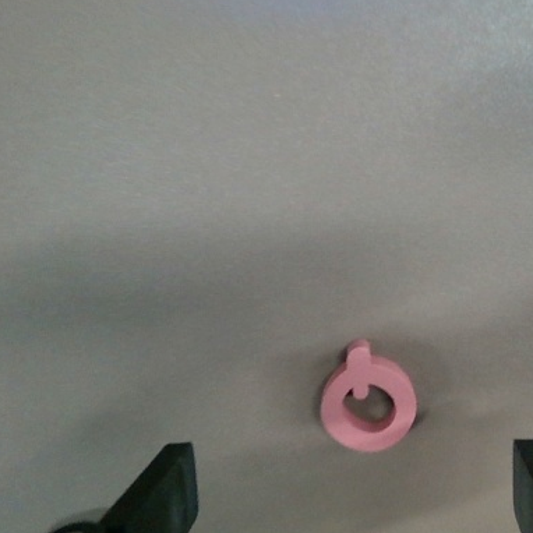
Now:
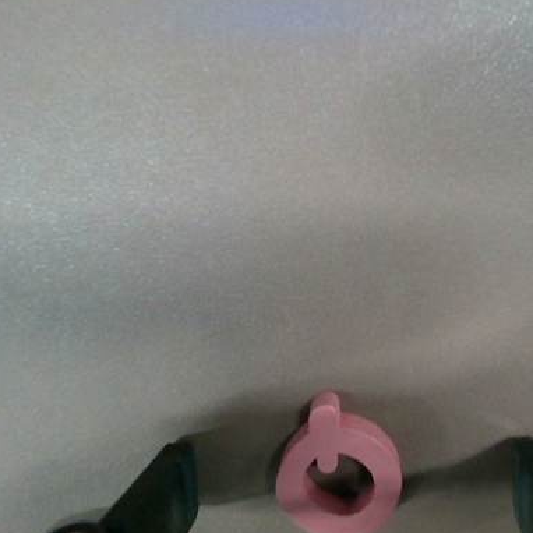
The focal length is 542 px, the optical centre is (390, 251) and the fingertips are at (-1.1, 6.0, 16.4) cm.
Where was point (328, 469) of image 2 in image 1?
[361, 396]
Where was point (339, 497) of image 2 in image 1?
[369, 417]
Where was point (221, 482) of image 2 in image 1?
[276, 409]
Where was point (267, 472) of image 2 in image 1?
[313, 399]
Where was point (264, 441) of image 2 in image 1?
[311, 376]
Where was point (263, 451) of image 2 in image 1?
[310, 383]
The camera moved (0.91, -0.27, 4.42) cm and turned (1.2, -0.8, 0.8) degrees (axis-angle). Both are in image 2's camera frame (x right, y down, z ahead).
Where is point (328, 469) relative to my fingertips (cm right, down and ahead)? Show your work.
Match in image 1: (361, 396)
Lens distortion: small
Corrected for the turn = (361, 396) rotated by (-1.2, 0.8, -0.8) degrees = (371, 408)
Shift in y = 408 - 469 = -61 px
Pixels from centre = 408 - 251 = 157 px
Depth = (focal length * move down - pixels from centre * move ahead) / shift = (542 * (-0.27) - 157 * 4.42) / (-61) = (-146.34 - 693.94) / (-61) = -840.28 / (-61) = 13.8 cm
Right of the camera = (x - centre x) * depth / focal length = (328 - 390) * 13.8 / 542 = -1.6 cm
Down from the camera = (y - centre y) * depth / focal length = (469 - 251) * 13.8 / 542 = 5.6 cm
From the fingertips = (right, down, depth) - fingertips = (-1.6, 5.6, 13.8) - (-1.1, 6.0, 16.4) = (-0.5, -0.4, -2.6) cm
Between the fingers? maybe
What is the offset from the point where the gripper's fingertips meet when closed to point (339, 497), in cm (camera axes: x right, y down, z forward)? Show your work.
Match in image 1: (369, 417)
Lens distortion: small
Corrected for the turn = (369, 417) rotated by (-1.2, 0.8, -0.8) degrees = (379, 430)
Shift in y = 430 - 497 = -67 px
Pixels from centre = 430 - 251 = 179 px
Depth = (focal length * move down - pixels from centre * move ahead) / shift = (542 * (-0.27) - 179 * 4.42) / (-67) = (-146.34 - 791.18) / (-67) = -937.52 / (-67) = 14.0 cm
Right of the camera = (x - centre x) * depth / focal length = (339 - 390) * 14.0 / 542 = -1.3 cm
Down from the camera = (y - centre y) * depth / focal length = (497 - 251) * 14.0 / 542 = 6.4 cm
From the fingertips = (right, down, depth) - fingertips = (-1.3, 6.4, 14.0) - (-1.1, 6.0, 16.4) = (-0.2, 0.4, -2.4) cm
Between the fingers? yes
